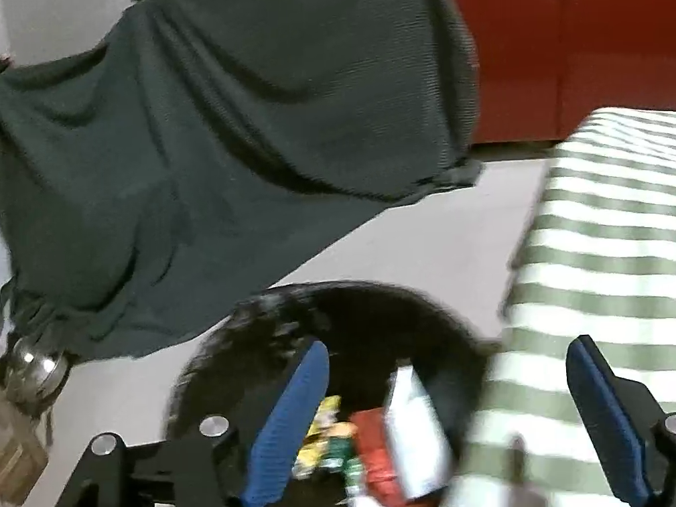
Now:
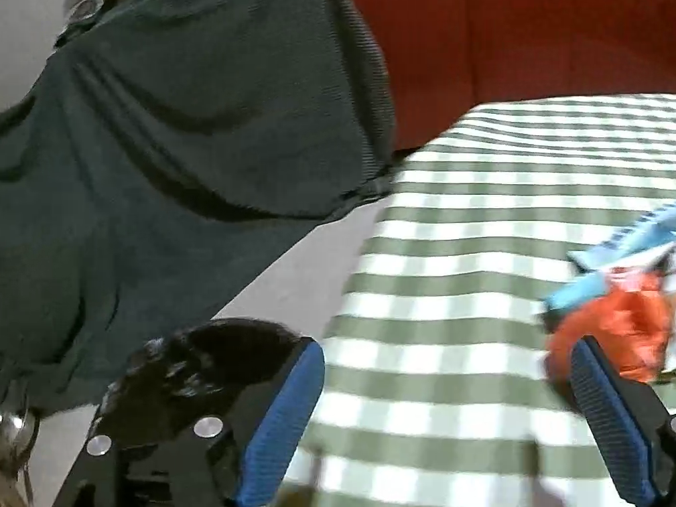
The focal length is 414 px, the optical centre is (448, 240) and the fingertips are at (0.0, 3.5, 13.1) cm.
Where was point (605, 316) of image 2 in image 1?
out of view
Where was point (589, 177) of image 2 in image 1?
out of view
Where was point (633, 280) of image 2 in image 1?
out of view
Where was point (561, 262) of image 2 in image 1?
out of view
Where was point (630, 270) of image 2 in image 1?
out of view
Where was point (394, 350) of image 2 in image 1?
[587, 319]
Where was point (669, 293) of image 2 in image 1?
out of view
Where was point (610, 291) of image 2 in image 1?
out of view
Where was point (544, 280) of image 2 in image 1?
out of view
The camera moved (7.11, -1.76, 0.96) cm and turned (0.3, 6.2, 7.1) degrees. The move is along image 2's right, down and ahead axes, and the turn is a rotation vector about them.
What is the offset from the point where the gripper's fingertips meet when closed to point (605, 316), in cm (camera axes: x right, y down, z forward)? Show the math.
Same point in image 1: out of view, so can't triangulate
Depth by eye ≈ 13.4 cm
Right of the camera ≈ 5.4 cm
Down from the camera ≈ 2.7 cm
Offset = (right, down, depth) - fingertips = (5.4, 2.7, 13.4) - (0.0, 3.5, 13.1) = (5.4, -0.8, 0.3) cm
Would the fingertips close on that exact spot? no
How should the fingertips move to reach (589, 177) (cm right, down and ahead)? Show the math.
Same point in image 1: out of view, so can't triangulate
Depth by eye ≈ 26.1 cm
Right of the camera ≈ 9.3 cm
Down from the camera ≈ -4.1 cm
Offset = (right, down, depth) - fingertips = (9.3, -4.1, 26.1) - (0.0, 3.5, 13.1) = (9.3, -7.6, 13.0) cm
Would the fingertips close on that exact spot? no
